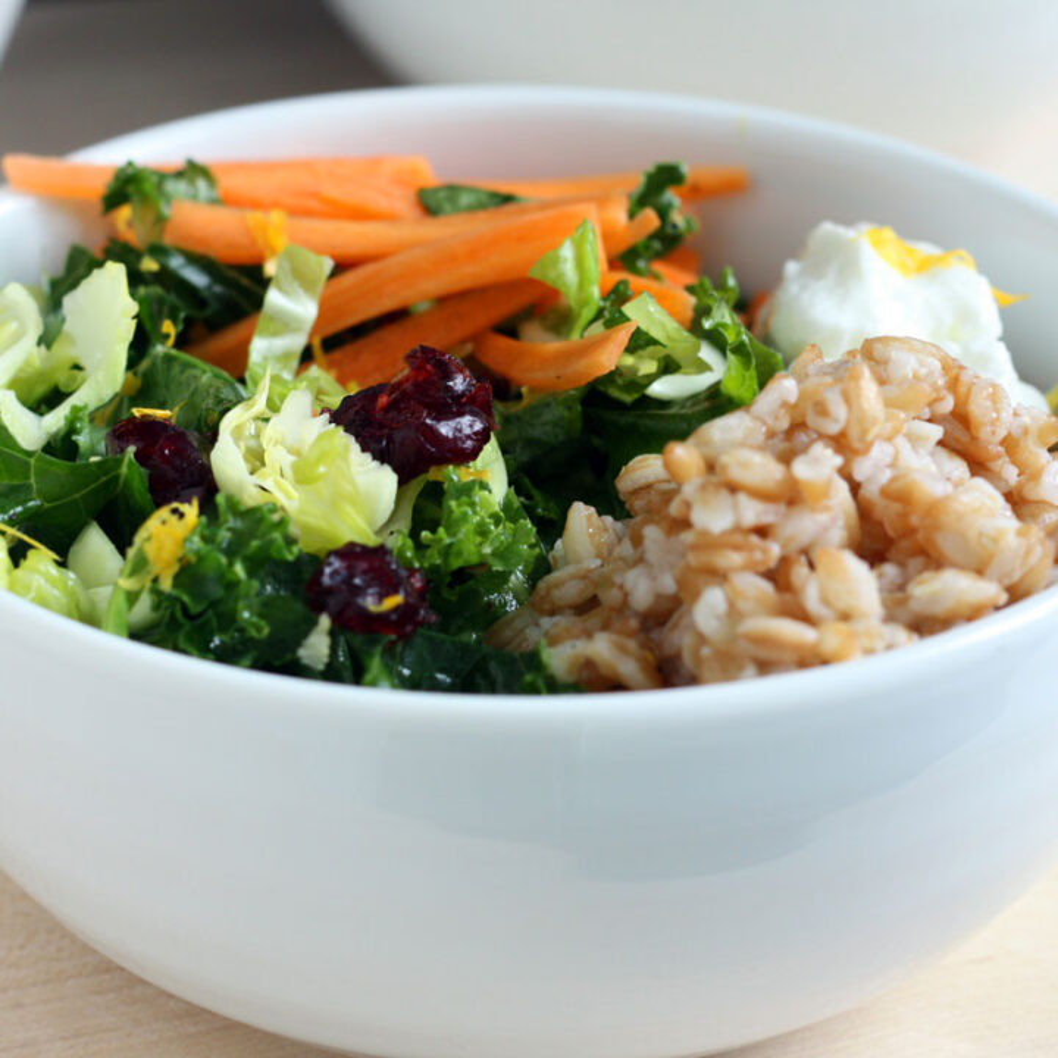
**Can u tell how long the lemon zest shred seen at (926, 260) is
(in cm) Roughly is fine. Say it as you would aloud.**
Two centimetres

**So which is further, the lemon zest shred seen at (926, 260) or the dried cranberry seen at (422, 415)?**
The lemon zest shred

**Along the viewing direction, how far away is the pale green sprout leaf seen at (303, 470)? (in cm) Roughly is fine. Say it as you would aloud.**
Twenty-three centimetres

